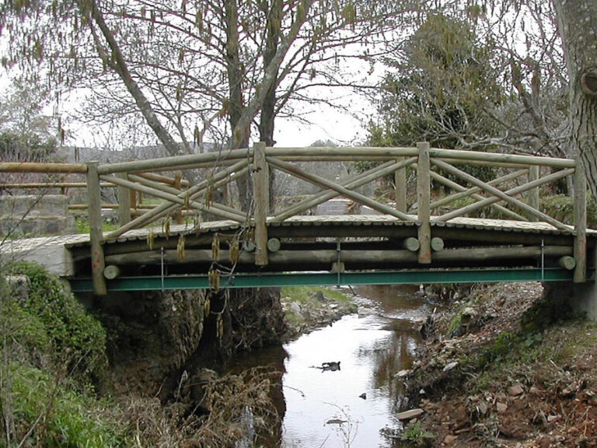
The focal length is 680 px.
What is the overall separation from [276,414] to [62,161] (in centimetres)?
1117

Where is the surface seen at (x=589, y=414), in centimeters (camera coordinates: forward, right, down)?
(646, 284, 186)

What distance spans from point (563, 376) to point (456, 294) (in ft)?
24.6

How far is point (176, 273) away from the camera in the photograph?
8.79 m

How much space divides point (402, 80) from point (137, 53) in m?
4.83

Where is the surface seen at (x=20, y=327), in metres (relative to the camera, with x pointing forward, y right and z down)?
(6.32, -2.53, 0.94)

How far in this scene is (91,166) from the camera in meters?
7.59

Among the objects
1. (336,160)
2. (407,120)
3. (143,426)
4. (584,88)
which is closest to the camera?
(584,88)

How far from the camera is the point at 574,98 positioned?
4548mm

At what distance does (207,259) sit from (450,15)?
5.36 metres

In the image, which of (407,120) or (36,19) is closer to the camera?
(36,19)

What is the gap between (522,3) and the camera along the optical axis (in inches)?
440

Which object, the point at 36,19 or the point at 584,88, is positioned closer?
the point at 584,88

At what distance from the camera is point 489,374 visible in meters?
8.24

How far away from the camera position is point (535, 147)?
44.4 feet

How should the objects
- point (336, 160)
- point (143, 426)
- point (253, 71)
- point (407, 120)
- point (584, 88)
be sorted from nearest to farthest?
point (584, 88) → point (143, 426) → point (336, 160) → point (253, 71) → point (407, 120)

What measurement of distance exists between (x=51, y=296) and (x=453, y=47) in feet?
23.3

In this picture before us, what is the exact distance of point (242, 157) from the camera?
7230 mm

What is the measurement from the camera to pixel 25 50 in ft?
30.3

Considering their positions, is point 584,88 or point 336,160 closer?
point 584,88

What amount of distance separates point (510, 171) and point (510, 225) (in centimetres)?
973

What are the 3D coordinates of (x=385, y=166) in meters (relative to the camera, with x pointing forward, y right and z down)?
(7.42, 0.97, -0.63)

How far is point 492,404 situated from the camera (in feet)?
24.9
